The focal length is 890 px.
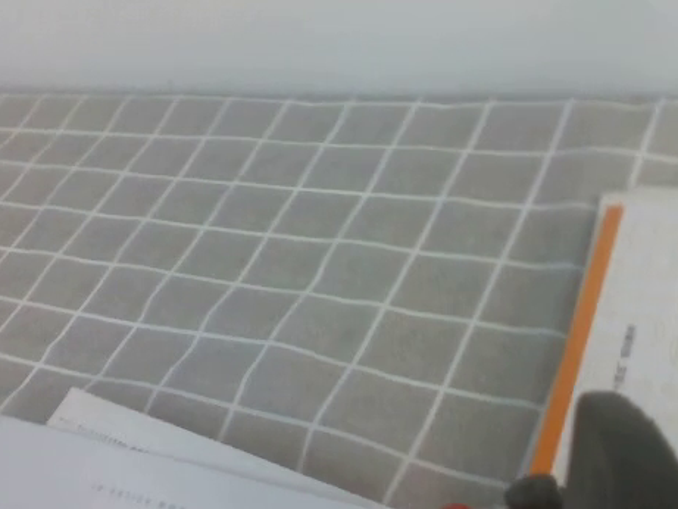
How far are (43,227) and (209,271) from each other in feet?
0.518

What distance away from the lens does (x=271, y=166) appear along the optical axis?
1.845ft

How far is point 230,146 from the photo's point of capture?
1.944 ft

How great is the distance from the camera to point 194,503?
35.9cm

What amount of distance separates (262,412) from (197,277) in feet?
0.383

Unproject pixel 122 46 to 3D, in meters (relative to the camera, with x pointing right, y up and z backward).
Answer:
(-0.159, 0.153, -0.665)

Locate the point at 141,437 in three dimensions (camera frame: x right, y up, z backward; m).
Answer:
(-0.089, -0.083, -0.396)

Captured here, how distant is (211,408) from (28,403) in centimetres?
11.6

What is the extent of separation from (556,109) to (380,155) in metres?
0.104

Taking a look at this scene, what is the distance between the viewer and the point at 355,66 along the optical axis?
579mm

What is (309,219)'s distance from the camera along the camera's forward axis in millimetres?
515

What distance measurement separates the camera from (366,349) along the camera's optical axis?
0.431 metres

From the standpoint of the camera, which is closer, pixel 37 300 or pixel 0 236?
pixel 37 300

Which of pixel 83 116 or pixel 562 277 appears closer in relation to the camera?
pixel 562 277

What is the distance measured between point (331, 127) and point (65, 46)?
253 mm

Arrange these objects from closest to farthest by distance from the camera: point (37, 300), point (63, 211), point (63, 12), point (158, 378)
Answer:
point (158, 378), point (37, 300), point (63, 211), point (63, 12)

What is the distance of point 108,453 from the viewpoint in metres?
0.395

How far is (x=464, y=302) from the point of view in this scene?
434mm

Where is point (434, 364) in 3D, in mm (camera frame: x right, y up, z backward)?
(45, -51, -413)

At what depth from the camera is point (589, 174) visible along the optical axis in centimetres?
46.7

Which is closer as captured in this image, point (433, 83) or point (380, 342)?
point (380, 342)

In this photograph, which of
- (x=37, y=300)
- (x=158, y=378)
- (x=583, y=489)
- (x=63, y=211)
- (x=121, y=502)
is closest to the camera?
(x=583, y=489)

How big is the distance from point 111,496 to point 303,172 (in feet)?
0.797
